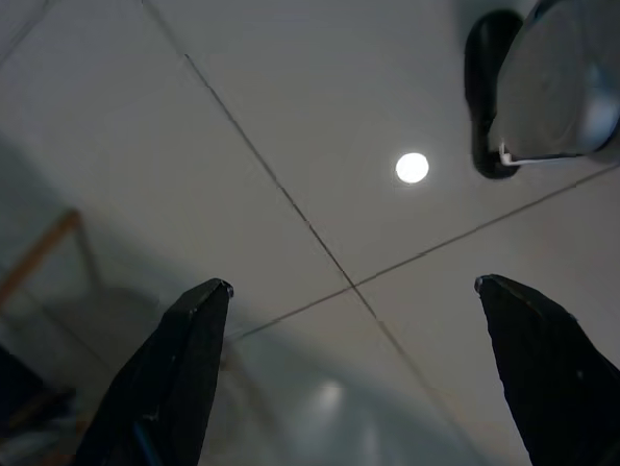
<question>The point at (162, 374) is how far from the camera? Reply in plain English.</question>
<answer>Roughly 7.1 centimeters from the viewpoint.</answer>
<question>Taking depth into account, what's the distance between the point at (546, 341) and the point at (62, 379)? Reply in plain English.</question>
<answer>Somewhere around 103.6 centimeters.</answer>
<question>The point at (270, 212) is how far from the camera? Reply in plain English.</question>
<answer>Around 65.9 centimeters.</answer>
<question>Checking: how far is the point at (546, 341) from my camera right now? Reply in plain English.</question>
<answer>Approximately 7.9 centimeters.</answer>
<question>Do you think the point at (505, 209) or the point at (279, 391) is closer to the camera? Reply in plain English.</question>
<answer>The point at (505, 209), it seems.</answer>
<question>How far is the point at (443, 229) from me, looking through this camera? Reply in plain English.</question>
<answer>Maybe 63.8 centimeters.</answer>
